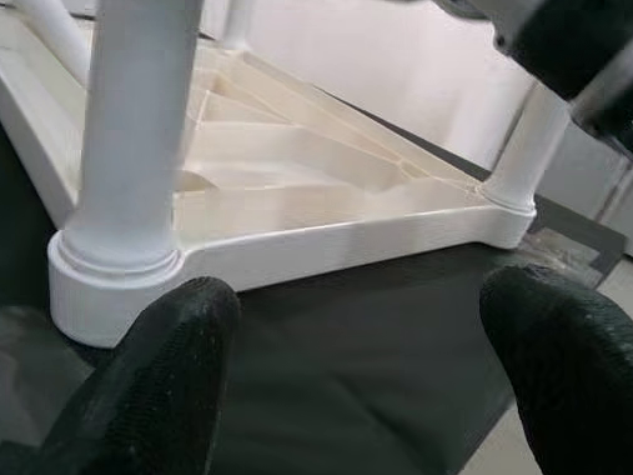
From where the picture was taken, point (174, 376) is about 7.0 cm away.
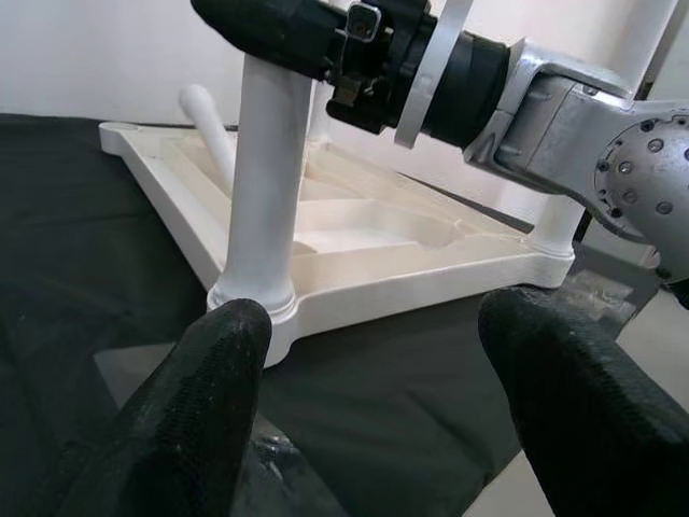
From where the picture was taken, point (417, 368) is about 30.2 cm away.
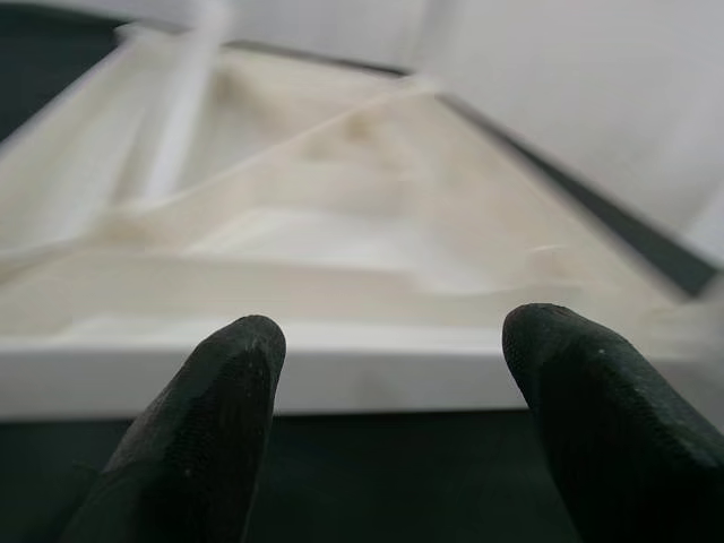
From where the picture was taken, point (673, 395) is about 6.5 cm away.
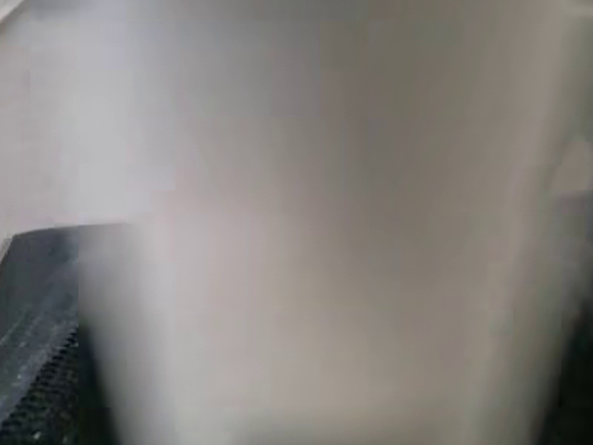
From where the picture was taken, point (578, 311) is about 6.6 cm away.
